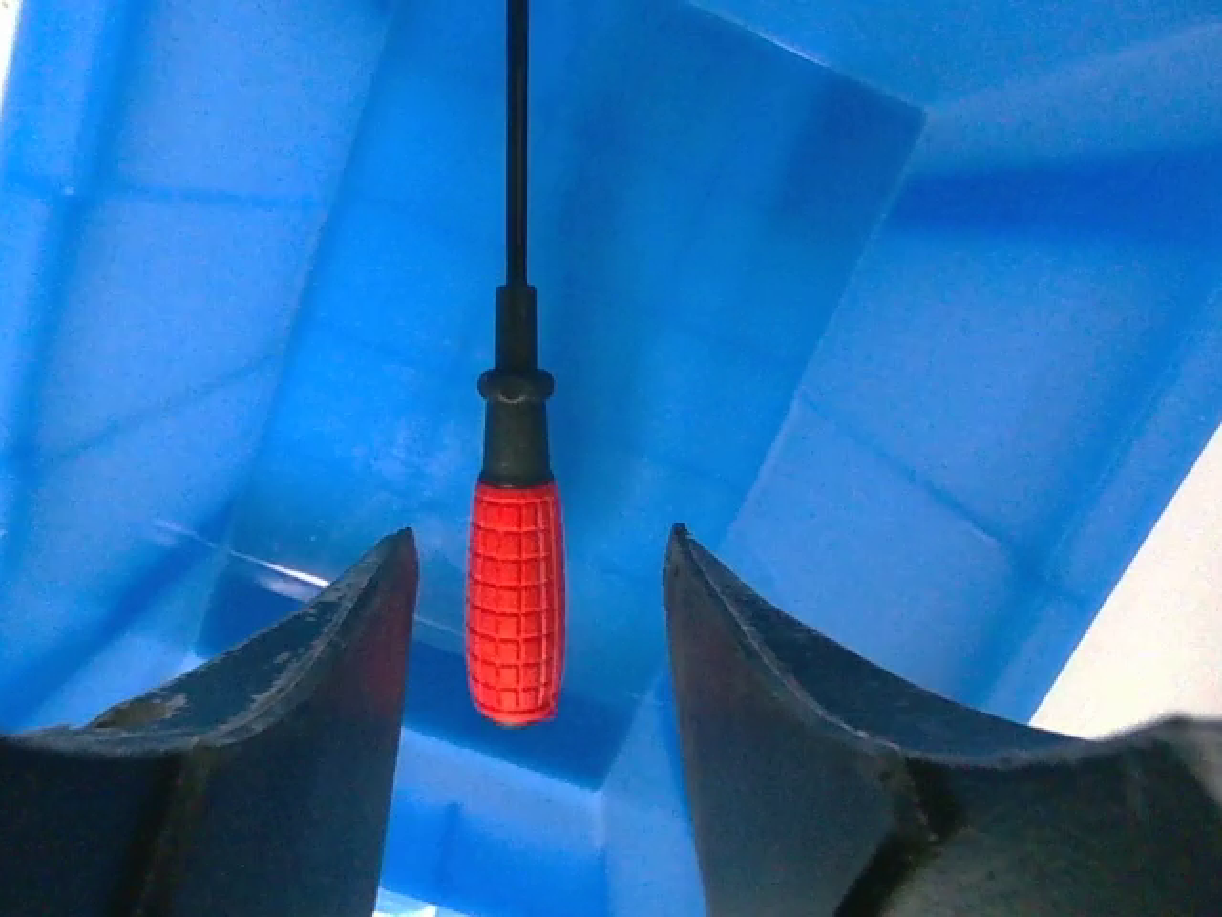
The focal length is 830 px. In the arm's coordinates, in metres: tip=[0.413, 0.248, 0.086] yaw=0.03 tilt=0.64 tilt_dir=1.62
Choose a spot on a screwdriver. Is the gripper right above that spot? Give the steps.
Screwdriver: pixel (516, 535)
Going straight down, the gripper lands at: (542, 526)
Gap right in the picture ≈ -0.005 m
Gap up in the picture ≈ -0.002 m
Picture right, in the arm's axes = (cos(yaw), sin(yaw)) = (cos(0.03), sin(0.03)) = (1.000, 0.030)
Picture up, in the arm's axes = (-sin(yaw), cos(yaw)) = (-0.030, 1.000)
Move = gap right × picture right + gap up × picture up = -0.005 × (1.000, 0.030) + (-0.002) × (-0.030, 1.000) = (-0.005, -0.002) m
Goal = tip + move = (0.413, 0.248) + (-0.005, -0.002) = (0.408, 0.246) m
Distance to move = √((-0.005)² + (-0.002)²) = 0.005 m
Lined up (within 0.02 m)? 0.005 < 0.02, so yes
